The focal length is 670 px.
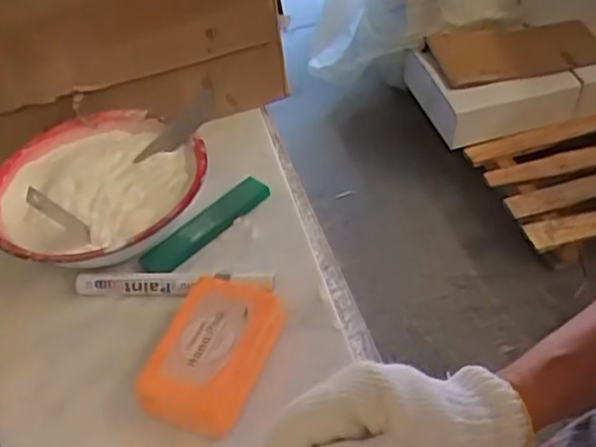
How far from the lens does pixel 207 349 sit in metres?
0.409

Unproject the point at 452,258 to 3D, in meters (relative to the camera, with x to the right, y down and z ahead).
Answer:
(0.355, 0.080, 1.531)

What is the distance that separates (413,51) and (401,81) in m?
0.090

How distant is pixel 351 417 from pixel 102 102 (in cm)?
36.7

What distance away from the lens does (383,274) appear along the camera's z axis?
1474mm

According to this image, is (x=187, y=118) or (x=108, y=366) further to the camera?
(x=187, y=118)

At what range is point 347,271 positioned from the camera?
1.451 m

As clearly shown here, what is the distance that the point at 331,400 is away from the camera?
0.325 meters

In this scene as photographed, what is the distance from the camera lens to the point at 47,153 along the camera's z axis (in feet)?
1.804

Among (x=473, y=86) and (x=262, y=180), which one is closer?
(x=262, y=180)

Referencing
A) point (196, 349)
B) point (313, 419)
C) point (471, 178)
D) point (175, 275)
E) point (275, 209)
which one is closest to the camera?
point (313, 419)

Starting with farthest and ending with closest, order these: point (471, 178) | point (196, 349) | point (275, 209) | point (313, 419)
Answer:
point (471, 178), point (275, 209), point (196, 349), point (313, 419)

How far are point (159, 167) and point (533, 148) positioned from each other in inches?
47.10

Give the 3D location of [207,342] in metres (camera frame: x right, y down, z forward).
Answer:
(-0.056, 0.074, 0.413)

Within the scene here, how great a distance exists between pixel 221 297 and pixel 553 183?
3.842 ft

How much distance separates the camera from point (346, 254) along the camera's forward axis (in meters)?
1.494

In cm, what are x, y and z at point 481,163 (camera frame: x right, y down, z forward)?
(40.9, -13.5, 148.0)

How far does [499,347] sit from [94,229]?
3.324ft

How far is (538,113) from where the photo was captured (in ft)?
4.974

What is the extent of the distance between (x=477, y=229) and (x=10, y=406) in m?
1.313

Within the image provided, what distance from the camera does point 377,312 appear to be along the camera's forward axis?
1.403 metres

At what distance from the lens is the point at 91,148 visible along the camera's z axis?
1.807 ft
